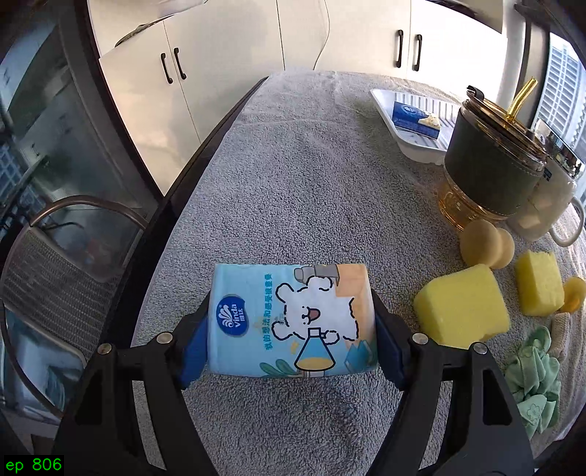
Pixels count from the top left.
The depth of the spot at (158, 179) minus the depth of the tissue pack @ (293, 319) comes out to 95 centimeters.
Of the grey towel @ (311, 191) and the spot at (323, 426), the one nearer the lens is the spot at (323, 426).
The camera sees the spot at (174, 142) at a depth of 83 centimeters.
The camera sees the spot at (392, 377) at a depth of 6 centimeters.
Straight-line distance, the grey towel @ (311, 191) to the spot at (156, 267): 16 centimeters.
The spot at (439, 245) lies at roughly 16 centimeters from the camera.
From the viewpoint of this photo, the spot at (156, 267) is 17 centimeters away.
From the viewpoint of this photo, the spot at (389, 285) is 14 centimeters away.
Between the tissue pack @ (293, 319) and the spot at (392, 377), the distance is 5 centimeters.
